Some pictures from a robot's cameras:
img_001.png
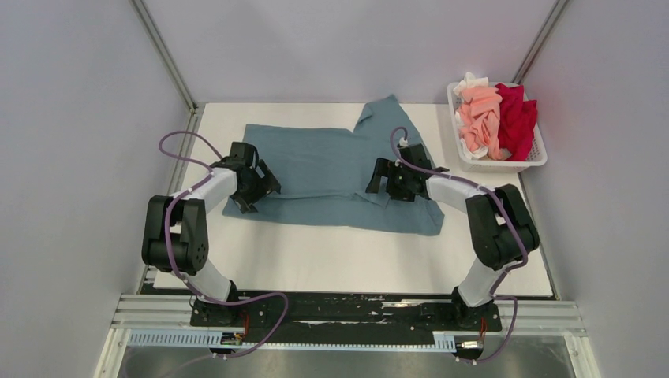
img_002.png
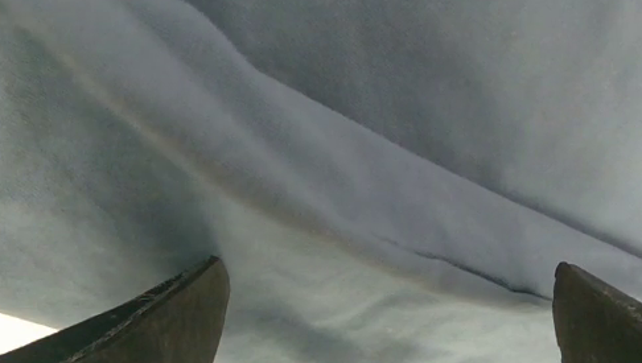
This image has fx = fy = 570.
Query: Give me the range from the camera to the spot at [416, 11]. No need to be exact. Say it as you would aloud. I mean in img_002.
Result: One hundred thirty-six millimetres.
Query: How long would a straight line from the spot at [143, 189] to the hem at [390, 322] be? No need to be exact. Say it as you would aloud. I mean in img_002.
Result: Eighty-nine millimetres.
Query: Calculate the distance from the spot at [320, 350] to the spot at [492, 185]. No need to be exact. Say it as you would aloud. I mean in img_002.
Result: Seventy-eight millimetres.
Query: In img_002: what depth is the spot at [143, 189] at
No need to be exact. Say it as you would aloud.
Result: One hundred forty-eight millimetres.
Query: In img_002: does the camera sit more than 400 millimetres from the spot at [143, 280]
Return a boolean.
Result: False
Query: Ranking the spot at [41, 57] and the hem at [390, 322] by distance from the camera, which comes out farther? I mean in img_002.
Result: The hem at [390, 322].
